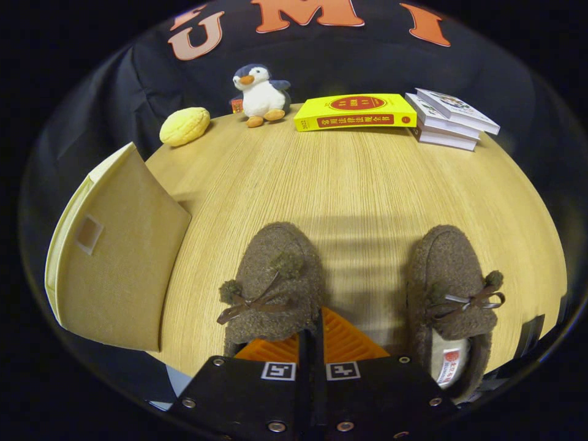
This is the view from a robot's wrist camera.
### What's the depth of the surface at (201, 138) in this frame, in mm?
about 527 mm

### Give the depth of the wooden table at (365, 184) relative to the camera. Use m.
about 0.279 m

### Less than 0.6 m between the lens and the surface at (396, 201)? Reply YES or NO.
YES

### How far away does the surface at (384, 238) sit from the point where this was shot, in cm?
about 21.9 cm

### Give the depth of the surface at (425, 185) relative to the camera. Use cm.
about 25.7 cm

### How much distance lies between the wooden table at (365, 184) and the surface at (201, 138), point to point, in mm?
about 519 mm

